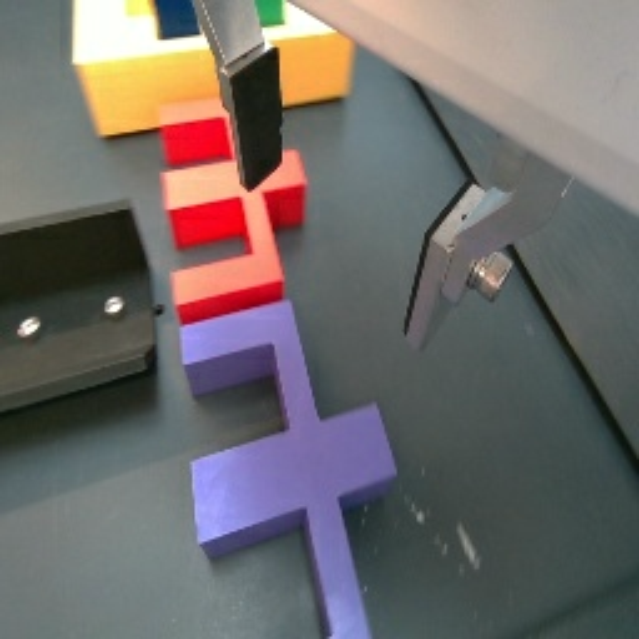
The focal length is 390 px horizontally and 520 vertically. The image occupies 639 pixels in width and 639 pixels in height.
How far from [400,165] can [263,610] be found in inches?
11.23

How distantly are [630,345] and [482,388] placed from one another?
93mm

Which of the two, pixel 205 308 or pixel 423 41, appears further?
pixel 205 308

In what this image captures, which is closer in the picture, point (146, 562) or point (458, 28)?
point (458, 28)

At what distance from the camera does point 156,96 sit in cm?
32.8

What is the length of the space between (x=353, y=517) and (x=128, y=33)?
32.7 centimetres

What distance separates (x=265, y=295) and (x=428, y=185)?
6.97 inches

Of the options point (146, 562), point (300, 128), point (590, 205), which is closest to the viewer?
point (146, 562)

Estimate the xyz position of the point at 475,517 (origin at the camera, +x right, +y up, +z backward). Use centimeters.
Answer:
(9.3, -8.6, -22.2)

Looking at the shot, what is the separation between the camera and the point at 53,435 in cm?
22.5

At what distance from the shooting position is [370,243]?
308mm

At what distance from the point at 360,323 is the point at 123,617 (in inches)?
7.36

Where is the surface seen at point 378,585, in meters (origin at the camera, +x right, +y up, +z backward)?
(0.035, -0.105, -0.203)

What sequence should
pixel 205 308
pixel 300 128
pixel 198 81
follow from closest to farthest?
pixel 205 308, pixel 198 81, pixel 300 128

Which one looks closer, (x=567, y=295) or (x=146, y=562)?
(x=146, y=562)

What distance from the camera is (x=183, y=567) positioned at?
20.0 centimetres

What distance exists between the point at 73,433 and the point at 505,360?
27.9cm

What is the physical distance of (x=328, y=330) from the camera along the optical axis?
0.885 feet

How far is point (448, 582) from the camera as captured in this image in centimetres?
20.6

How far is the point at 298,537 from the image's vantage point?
21.1 cm

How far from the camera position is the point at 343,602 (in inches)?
6.78

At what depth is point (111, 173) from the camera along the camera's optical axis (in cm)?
32.1

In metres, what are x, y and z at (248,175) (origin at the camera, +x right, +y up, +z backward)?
(-0.028, 0.047, -0.169)
